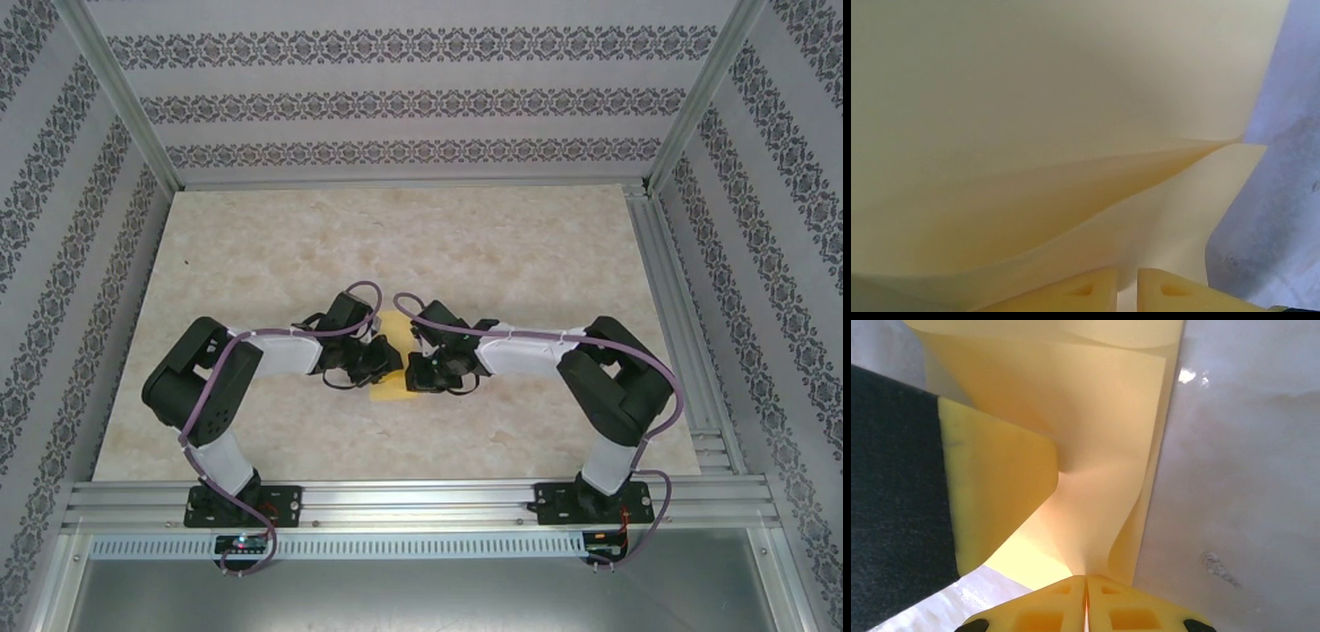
[INFO] Image up/down needed from the gripper axis for the sheet at 1000,26: Up.
[INFO] camera-to-sheet at 1000,26 distance: 53mm.
[INFO] the sheet at 1000,26 horizontal side vs hand: Left.
